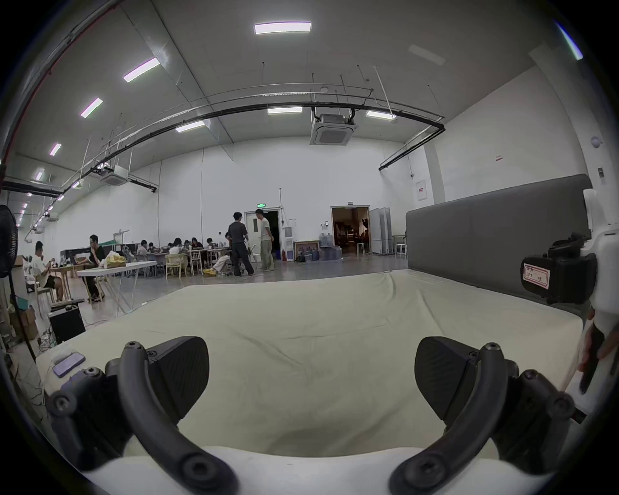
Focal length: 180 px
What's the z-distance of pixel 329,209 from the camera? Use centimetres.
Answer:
roughly 723.7 cm
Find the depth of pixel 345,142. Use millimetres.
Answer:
roughly 4227 mm
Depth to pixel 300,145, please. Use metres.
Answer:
roughly 6.982 m
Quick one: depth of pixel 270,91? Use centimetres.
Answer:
roughly 406.7 cm
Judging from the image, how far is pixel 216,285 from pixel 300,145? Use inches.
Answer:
roughly 286.5 in
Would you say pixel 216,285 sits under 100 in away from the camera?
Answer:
yes
